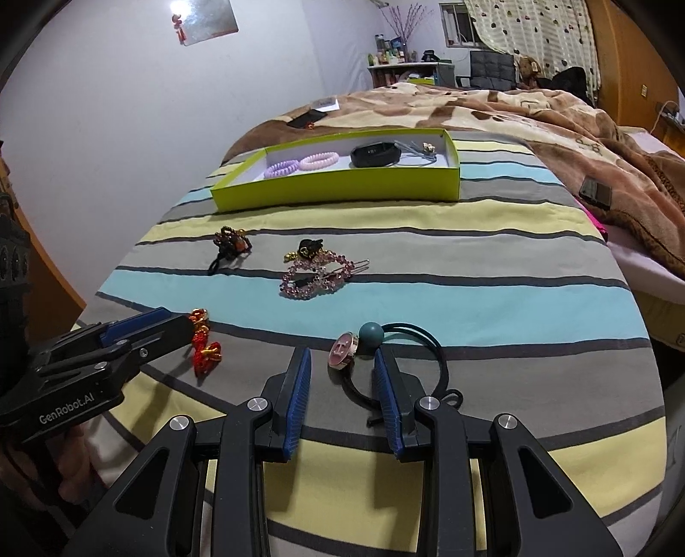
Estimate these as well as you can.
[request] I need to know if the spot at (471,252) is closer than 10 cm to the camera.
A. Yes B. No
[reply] B
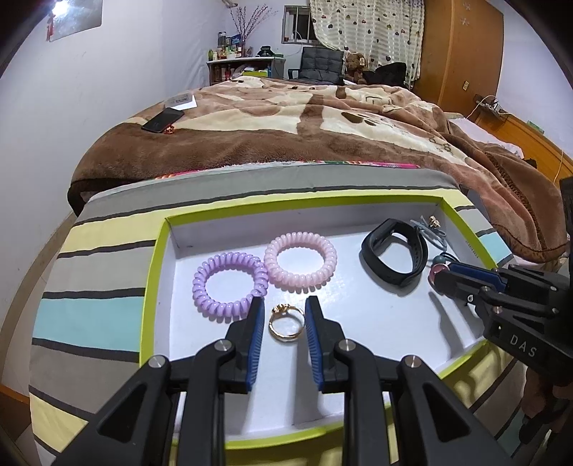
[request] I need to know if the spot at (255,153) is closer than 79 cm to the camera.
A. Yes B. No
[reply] A
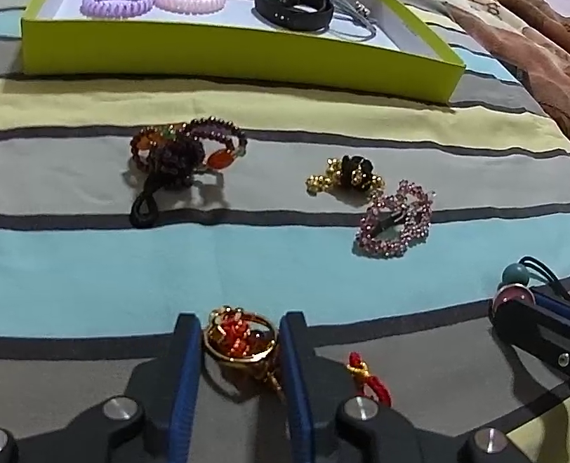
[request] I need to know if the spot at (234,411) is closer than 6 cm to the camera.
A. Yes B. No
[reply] B
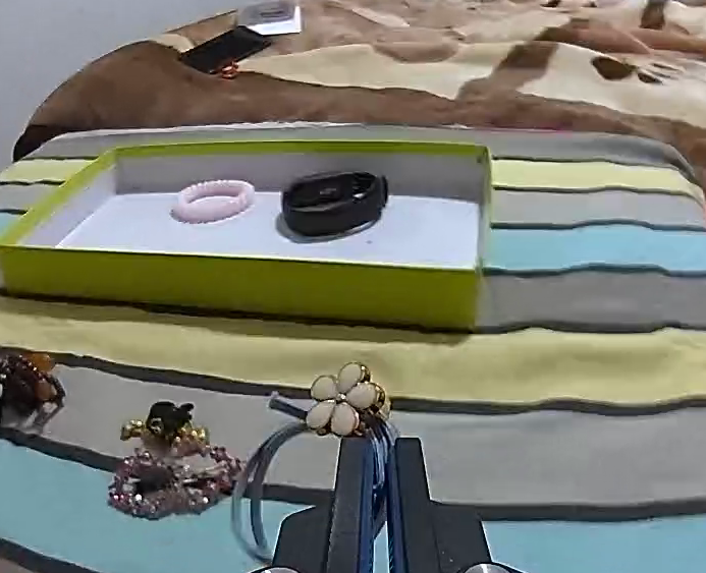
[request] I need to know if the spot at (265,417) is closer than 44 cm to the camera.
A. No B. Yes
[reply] B
